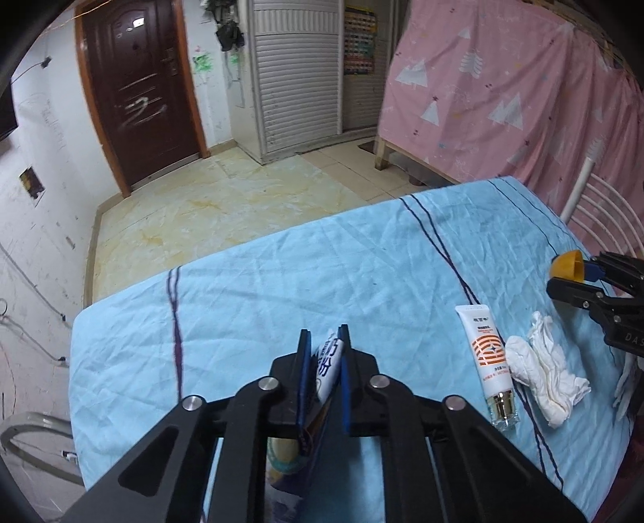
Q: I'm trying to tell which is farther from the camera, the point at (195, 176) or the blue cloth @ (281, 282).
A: point at (195, 176)
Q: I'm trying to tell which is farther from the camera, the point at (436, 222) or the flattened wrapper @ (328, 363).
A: point at (436, 222)
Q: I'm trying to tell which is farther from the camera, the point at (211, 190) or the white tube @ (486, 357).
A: point at (211, 190)
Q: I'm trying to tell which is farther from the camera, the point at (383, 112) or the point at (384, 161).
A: point at (384, 161)
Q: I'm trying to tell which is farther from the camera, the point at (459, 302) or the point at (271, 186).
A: point at (271, 186)
